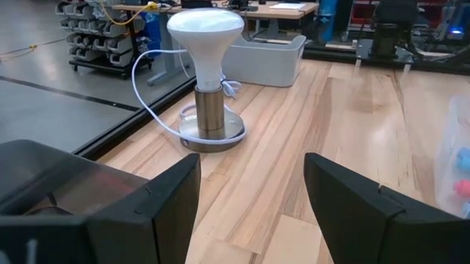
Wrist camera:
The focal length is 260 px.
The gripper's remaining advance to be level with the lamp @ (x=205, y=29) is 21.2 cm.
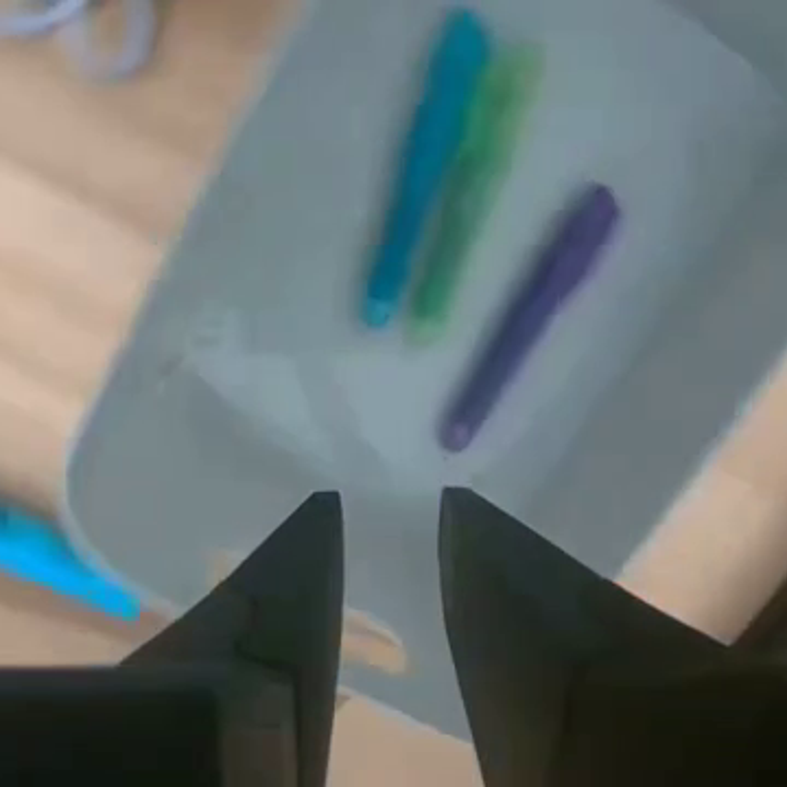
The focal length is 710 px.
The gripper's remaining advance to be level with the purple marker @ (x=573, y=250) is 12.2 cm.
